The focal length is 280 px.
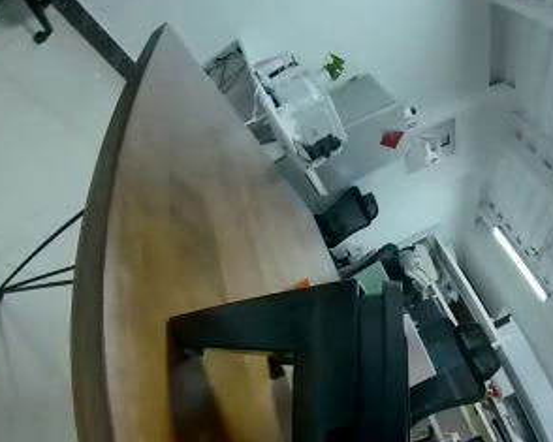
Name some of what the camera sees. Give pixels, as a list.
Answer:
- handset (348, 377)

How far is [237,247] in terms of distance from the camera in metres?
0.26

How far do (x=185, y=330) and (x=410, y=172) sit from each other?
2835 millimetres

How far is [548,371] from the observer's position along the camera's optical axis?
198.1 cm

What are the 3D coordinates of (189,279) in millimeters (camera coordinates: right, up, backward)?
(-52, -32, -170)

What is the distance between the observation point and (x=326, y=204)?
2.58 meters

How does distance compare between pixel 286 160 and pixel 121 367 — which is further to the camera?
pixel 286 160

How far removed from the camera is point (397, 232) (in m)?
3.24

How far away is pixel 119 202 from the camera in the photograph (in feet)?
0.51

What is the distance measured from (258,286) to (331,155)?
1.27m

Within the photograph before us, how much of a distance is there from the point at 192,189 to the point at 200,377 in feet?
0.51

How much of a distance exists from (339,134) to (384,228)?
1925 millimetres

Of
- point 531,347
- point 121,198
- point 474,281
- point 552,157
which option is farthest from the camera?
point 474,281

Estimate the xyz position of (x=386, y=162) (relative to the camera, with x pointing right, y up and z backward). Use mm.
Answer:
(791, 472, -2107)

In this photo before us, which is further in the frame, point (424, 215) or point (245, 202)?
point (424, 215)

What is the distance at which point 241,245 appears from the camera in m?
0.27

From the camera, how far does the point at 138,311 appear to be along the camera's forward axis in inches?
4.75

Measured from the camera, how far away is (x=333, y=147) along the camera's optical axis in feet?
4.54
